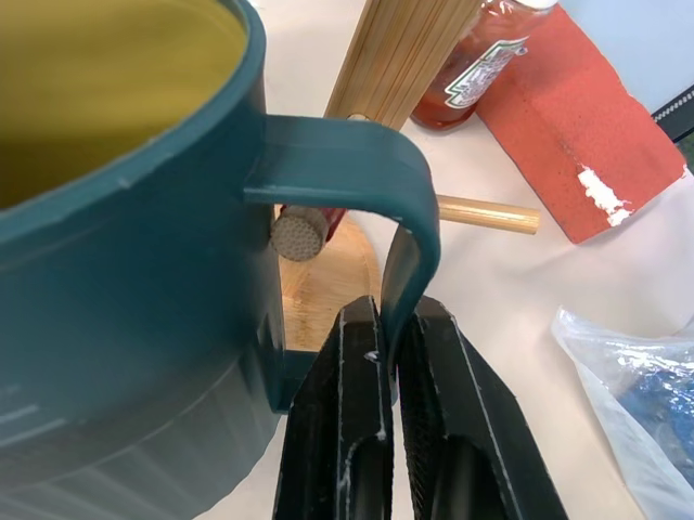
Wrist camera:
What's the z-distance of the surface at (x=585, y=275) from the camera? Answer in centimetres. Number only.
32
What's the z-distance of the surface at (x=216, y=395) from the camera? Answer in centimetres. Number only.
8
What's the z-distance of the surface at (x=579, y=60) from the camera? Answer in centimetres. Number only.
33
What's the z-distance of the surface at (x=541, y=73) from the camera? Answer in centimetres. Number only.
31
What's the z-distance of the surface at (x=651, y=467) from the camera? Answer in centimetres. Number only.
25
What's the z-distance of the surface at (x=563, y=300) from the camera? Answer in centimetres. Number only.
31
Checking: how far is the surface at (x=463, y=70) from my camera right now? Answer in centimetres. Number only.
27
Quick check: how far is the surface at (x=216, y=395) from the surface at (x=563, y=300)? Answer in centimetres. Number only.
30
